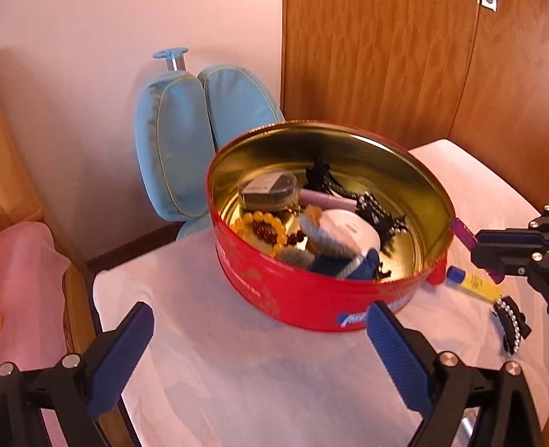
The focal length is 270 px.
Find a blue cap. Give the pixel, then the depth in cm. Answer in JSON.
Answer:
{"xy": [455, 275], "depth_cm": 26.4}

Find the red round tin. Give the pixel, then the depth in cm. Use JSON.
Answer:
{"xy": [318, 294], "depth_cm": 18.9}

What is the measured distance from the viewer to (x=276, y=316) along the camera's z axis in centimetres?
23.7

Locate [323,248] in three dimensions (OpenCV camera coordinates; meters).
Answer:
(0.040, 0.021, 0.215)

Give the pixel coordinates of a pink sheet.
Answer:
(22,272)

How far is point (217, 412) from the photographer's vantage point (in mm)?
176

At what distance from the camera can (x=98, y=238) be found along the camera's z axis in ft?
3.29

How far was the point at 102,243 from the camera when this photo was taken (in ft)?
3.37

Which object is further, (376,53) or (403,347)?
(376,53)

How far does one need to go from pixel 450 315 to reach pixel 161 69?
1.00m

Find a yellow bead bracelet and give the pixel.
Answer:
(262, 224)

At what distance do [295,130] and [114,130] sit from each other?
760 mm

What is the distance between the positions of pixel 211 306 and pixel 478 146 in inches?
27.94

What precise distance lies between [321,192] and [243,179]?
10.5 cm

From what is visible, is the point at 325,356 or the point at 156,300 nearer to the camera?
the point at 325,356

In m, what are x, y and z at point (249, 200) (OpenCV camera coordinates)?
(-0.030, -0.028, 0.317)

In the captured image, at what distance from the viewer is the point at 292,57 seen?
0.94 metres

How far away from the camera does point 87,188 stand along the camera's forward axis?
0.84 m

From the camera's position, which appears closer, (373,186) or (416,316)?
(416,316)

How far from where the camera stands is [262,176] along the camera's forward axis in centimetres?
34.6

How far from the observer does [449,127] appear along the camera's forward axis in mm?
563
